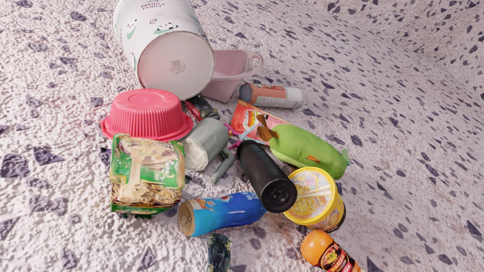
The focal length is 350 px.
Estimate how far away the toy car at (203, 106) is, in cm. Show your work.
Endpoints: (197, 94), (218, 120)
True size ≈ 8.6 cm
Apparent size = √((218 − 197)² + (120 − 94)²) = 33 px
Distance from the camera = focal length × true size / apparent size = 350 × 8.6 / 33 = 91.2 cm
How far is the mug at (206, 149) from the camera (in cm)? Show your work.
Endpoints: (212, 117), (212, 183)
True size ≈ 14.4 cm
Apparent size = 183 − 117 = 66 px
Distance from the camera = focal length × true size / apparent size = 350 × 14.4 / 66 = 76.4 cm
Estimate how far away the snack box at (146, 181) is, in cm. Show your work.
Endpoints: (146, 138), (146, 218)
True size ≈ 13.4 cm
Apparent size = 218 − 138 = 80 px
Distance from the camera = focal length × true size / apparent size = 350 × 13.4 / 80 = 58.6 cm
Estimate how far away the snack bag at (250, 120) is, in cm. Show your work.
Endpoints: (238, 99), (291, 124)
True size ≈ 15.7 cm
Apparent size = √((291 − 238)² + (124 − 99)²) = 59 px
Distance from the camera = focal length × true size / apparent size = 350 × 15.7 / 59 = 93.1 cm
